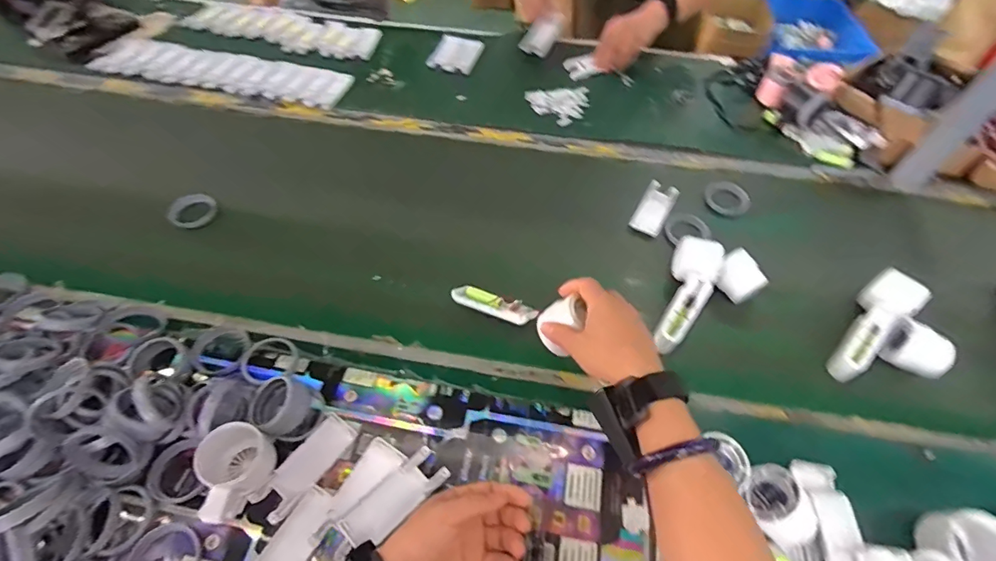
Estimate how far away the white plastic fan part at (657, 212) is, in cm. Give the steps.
Edges: (672, 186), (646, 235)
True size ≈ 8.3 cm
Apparent size = √((672 − 646)² + (235 − 186)²) = 55 px
Focal length ≈ 480 px
Depth = focal length × true size ÷ apparent size = 480 × 8.3 ÷ 55 = 72.4 cm
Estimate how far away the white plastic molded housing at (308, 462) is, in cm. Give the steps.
Edges: (346, 422), (254, 520)
True size ≈ 13.4 cm
Apparent size = √((346 − 254)² + (520 − 422)²) = 134 px
Depth = focal length × true size ÷ apparent size = 480 × 13.4 ÷ 134 = 48.0 cm
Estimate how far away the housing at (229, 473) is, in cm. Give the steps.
Edges: (232, 421), (231, 520)
True size ≈ 9.5 cm
Apparent size = √((232 − 231)² + (520 − 421)²) = 99 px
Depth = focal length × true size ÷ apparent size = 480 × 9.5 ÷ 99 = 46.1 cm
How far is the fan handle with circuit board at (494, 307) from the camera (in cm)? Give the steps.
Edges: (452, 289), (534, 319)
True size ≈ 10.6 cm
Apparent size = √((534 − 452)² + (319 − 289)²) = 87 px
Depth = focal length × true size ÷ apparent size = 480 × 10.6 ÷ 87 = 58.5 cm
